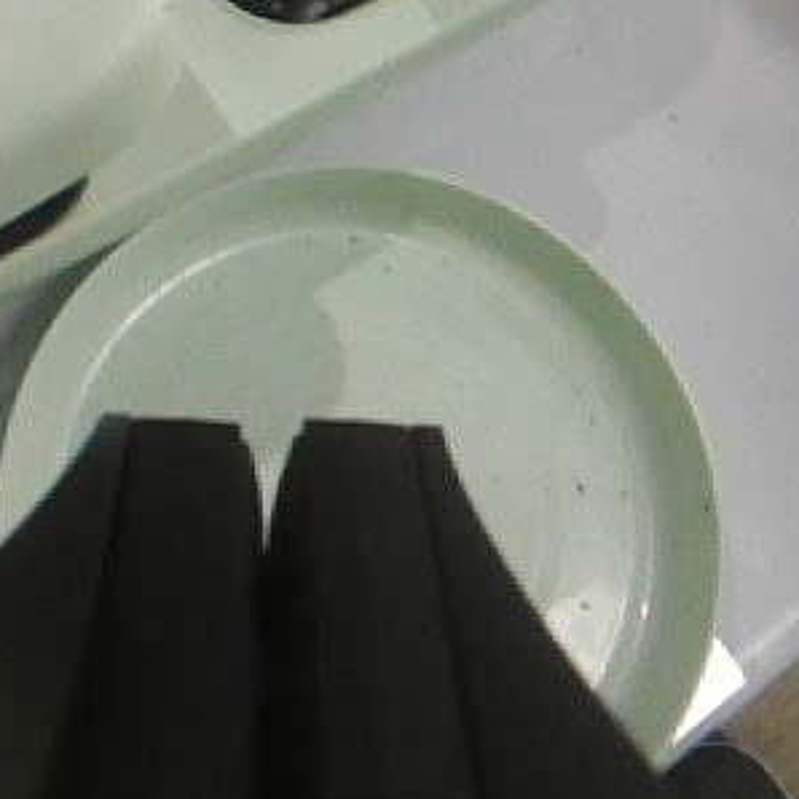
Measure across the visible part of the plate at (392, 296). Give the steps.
Real size ≈ 17.8 cm
Opposite edges: (69, 303), (717, 528)
Size in pixels = √((717 − 69)² + (528 − 303)²) = 686 px
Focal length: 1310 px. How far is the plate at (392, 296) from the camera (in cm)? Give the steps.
Depth = focal length × real size ÷ size in pixels = 1310 × 17.8 ÷ 686 = 34.0 cm
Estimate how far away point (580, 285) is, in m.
0.36
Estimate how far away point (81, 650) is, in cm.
8.0
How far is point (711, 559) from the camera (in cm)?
33.9
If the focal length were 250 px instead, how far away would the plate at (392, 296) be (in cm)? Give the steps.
Depth = focal length × real size ÷ size in pixels = 250 × 17.8 ÷ 686 = 6.5 cm
